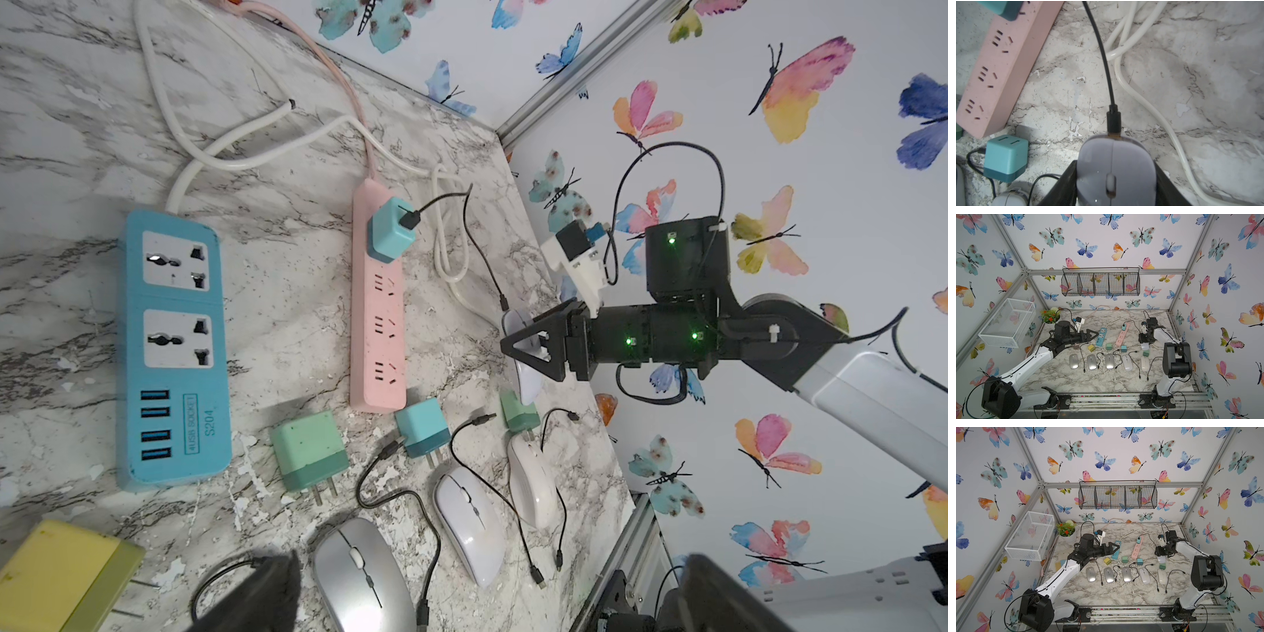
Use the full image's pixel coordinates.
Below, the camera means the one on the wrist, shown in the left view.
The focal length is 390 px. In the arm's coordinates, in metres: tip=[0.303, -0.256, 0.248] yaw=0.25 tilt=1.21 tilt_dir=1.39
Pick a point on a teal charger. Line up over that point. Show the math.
Teal charger: pixel (392, 238)
Going straight down, the gripper lands at: (192, 587)
Error right in the picture ≈ 0.052 m
Error up in the picture ≈ 0.258 m
Picture right, in the arm's axes = (cos(yaw), sin(yaw)) = (cos(0.25), sin(0.25)) = (0.969, 0.247)
Picture up, in the arm's axes = (-sin(yaw), cos(yaw)) = (-0.247, 0.969)
Move = error right · picture right + error up · picture up = 0.052 · (0.969, 0.247) + 0.258 · (-0.247, 0.969) = (-0.013, 0.263) m
Goal = tip + move = (0.303, -0.256) + (-0.013, 0.263) = (0.290, 0.007) m
Length of the move = √((-0.013)² + 0.263²) = 0.263 m
Lined up before moving (within 0.02 m)? 0.263 ≥ 0.02, so no
